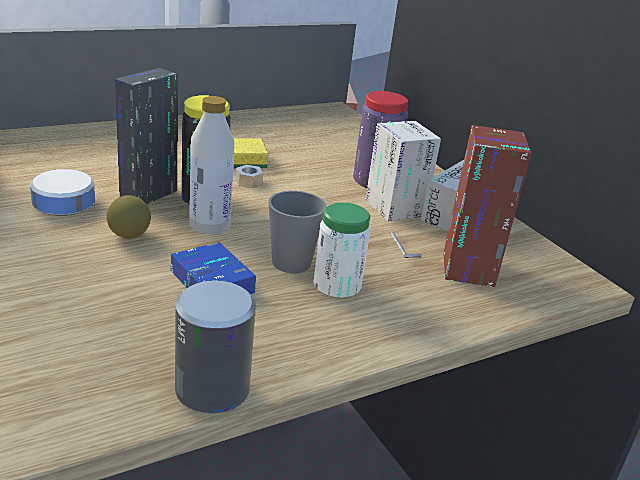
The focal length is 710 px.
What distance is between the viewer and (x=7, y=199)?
1.009 metres

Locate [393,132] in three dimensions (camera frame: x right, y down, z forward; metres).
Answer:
(0.107, -0.156, 1.037)

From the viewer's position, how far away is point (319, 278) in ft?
2.870

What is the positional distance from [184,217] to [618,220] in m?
0.660

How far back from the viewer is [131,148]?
984 mm

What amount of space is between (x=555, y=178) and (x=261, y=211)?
50.7 centimetres

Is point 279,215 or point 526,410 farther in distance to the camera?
point 526,410

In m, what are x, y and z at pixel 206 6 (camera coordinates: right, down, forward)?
(-0.336, -0.692, 2.117)

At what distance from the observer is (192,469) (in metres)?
1.719

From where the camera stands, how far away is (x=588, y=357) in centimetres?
120.3

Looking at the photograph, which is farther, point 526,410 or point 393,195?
point 526,410

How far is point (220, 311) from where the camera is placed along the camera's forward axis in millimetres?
648

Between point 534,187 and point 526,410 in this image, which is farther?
point 526,410

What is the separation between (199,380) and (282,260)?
0.276 meters

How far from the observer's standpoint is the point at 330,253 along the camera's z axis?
0.848 metres

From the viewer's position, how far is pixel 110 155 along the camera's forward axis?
1172 mm

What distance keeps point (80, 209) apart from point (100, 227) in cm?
4.7
